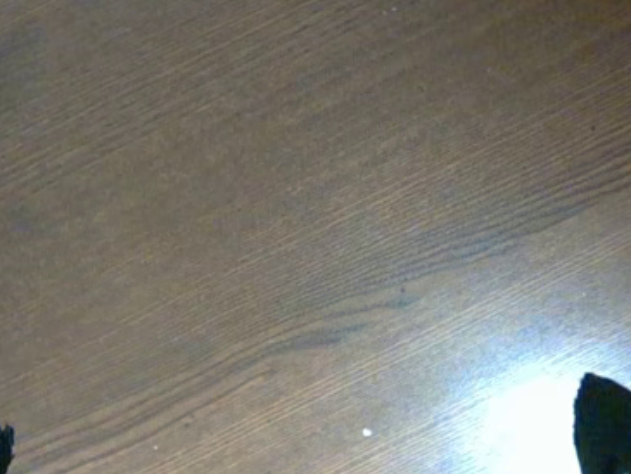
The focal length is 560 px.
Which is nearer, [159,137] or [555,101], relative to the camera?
[159,137]

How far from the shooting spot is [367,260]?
0.360 metres

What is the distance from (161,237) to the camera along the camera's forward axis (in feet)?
1.143

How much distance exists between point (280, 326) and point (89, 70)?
20.5 cm

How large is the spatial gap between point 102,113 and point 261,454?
0.778 ft

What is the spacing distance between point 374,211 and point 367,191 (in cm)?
1.4

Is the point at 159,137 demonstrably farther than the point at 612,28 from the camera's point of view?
No

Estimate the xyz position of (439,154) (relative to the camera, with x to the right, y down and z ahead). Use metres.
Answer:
(0.079, -0.053, 0.365)

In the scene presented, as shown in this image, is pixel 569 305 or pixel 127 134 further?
pixel 569 305

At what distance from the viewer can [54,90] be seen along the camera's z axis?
0.343 meters

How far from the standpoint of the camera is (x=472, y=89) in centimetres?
36.7

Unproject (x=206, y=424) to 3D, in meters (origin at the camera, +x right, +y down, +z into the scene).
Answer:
(-0.068, 0.116, 0.350)

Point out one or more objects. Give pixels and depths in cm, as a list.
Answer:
- wood table (286, 160): 35.6 cm

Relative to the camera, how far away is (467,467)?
0.365 meters

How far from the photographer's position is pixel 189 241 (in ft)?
1.148

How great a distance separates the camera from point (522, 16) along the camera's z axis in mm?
371

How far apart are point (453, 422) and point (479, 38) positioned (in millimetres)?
245

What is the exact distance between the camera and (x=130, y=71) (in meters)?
0.348
